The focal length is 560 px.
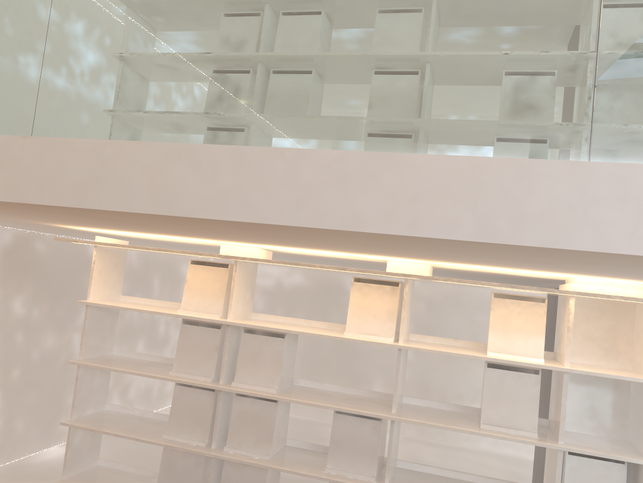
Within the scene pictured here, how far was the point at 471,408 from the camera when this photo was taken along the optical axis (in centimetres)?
283

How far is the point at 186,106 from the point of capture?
1.81 meters

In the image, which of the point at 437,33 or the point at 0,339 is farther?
the point at 0,339

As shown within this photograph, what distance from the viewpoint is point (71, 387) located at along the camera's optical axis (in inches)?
197

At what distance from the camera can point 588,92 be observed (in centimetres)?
150

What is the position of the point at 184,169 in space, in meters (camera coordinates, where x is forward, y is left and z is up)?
(1.67, 0.41, 0.22)

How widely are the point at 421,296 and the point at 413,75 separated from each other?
5297mm

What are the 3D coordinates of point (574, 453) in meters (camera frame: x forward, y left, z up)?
(2.67, -1.21, -1.01)

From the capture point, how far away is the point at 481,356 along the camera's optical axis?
8.15 ft

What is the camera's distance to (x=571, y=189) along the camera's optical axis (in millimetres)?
1380

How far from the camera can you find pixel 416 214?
4.84 feet

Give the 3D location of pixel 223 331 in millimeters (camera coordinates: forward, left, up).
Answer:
(2988, 527, -483)

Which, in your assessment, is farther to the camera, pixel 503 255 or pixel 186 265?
pixel 186 265

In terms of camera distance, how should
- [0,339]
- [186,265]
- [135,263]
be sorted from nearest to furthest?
[0,339] → [135,263] → [186,265]

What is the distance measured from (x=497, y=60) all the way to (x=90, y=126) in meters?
1.33

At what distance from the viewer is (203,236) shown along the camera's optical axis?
8.40 feet

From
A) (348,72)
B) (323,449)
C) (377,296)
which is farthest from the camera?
(323,449)

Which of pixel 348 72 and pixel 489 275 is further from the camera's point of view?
pixel 489 275

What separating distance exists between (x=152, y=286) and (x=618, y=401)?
4779 millimetres

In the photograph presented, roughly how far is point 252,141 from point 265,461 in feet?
5.64

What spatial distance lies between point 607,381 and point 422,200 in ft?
5.89

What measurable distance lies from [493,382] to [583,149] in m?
1.42

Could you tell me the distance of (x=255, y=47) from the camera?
5.81ft
